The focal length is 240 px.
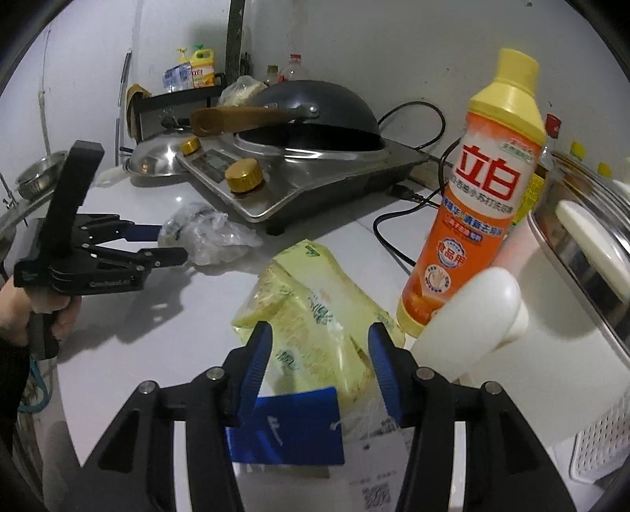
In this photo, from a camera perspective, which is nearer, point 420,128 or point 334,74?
point 420,128

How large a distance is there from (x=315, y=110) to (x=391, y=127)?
256mm

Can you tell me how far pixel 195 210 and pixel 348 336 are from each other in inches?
7.46

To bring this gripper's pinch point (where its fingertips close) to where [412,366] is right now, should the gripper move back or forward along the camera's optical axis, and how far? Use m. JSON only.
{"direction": "back", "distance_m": 0.047}

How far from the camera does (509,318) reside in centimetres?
8.1

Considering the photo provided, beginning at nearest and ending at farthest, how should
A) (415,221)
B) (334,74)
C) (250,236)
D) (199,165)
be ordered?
(250,236) → (199,165) → (415,221) → (334,74)

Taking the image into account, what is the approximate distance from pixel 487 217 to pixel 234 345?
0.670ft

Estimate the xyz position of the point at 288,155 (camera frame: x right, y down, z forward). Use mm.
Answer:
(-41, -140, 291)

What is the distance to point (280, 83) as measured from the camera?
1.175ft

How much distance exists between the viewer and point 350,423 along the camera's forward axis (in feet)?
0.364

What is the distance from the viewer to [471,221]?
12.2 centimetres

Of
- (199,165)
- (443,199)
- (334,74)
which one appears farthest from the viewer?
(334,74)

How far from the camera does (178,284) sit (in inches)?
8.80

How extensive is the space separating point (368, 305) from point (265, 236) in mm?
178

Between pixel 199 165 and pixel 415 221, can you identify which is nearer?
pixel 199 165

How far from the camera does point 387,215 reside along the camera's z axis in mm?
355

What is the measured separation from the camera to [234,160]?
0.295 metres

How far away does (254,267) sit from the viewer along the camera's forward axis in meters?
0.254

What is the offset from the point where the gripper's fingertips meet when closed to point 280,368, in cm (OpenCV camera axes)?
(-2.9, 3.7, 2.8)

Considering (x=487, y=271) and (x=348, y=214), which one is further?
(x=348, y=214)

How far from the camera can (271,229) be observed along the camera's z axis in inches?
11.51

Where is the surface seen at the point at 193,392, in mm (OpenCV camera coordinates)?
(-41, 42, 63)

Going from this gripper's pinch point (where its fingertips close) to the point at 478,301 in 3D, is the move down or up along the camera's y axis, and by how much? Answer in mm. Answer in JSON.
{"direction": "up", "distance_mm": 19}

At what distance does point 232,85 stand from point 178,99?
0.309 metres

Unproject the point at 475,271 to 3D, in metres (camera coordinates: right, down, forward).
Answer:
(0.103, 0.005, 0.136)

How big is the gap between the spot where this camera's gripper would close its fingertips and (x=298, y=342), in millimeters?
36

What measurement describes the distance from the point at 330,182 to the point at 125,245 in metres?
0.293
